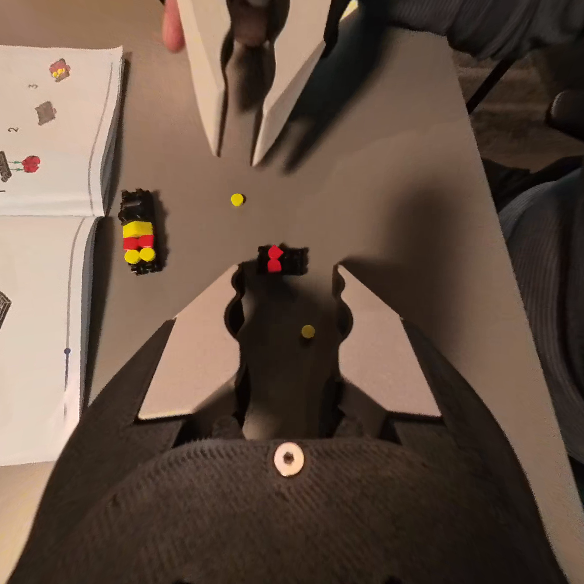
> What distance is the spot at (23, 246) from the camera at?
134 mm
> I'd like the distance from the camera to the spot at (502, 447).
56 mm
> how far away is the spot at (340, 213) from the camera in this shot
170 mm
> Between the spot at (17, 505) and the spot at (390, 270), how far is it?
233 mm
